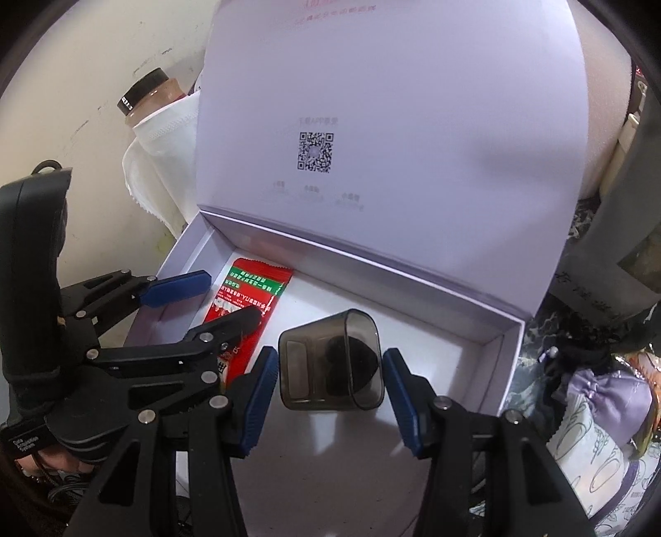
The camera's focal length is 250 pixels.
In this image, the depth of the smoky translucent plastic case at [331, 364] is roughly 10.9 cm.
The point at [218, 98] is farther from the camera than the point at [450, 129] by 4.6 cm.
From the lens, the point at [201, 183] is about 15.1 cm away.
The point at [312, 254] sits 13.6 cm from the camera.
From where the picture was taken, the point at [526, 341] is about 12.1 cm away.
